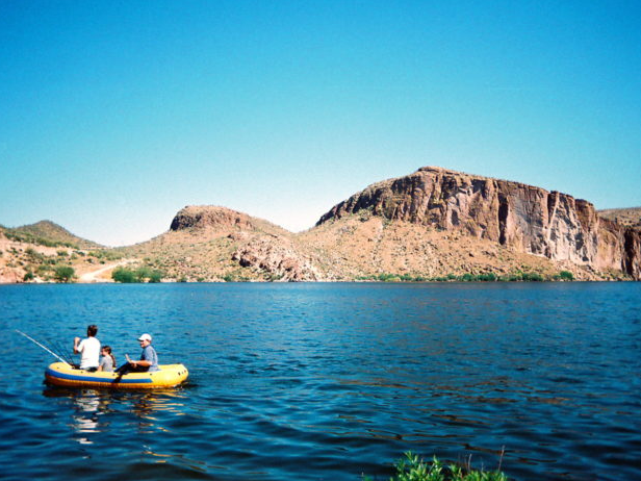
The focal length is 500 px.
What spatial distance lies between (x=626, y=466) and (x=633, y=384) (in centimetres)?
850

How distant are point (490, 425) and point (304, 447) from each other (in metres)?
4.56

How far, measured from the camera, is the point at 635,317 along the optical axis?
42292mm

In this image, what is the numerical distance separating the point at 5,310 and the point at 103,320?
11887mm

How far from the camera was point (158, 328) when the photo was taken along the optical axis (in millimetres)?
32519

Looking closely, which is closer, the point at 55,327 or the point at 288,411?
the point at 288,411

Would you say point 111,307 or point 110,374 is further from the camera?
point 111,307

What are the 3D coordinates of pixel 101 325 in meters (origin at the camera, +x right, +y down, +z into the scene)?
(-14.93, 5.80, 33.92)

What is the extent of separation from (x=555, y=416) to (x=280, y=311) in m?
34.2

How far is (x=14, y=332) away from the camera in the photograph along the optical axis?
2914 cm

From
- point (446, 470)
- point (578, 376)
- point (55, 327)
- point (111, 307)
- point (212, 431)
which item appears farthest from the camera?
point (111, 307)

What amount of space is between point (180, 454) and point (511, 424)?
24.7ft

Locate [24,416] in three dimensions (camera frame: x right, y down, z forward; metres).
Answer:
(-7.48, 4.47, 12.57)

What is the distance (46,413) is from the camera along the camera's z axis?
42.4 ft

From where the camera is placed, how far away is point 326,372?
18442 millimetres

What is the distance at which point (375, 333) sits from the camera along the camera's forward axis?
2990 cm

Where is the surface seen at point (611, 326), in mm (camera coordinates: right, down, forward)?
(19714, 5850, 34635)

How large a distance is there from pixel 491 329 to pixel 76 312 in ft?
109

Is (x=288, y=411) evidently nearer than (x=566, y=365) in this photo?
Yes

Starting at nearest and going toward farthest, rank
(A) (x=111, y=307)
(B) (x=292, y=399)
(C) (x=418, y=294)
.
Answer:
1. (B) (x=292, y=399)
2. (A) (x=111, y=307)
3. (C) (x=418, y=294)

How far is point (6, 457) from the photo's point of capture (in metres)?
9.69

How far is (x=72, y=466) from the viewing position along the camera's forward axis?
9218mm

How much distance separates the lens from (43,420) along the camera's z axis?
12.4 metres
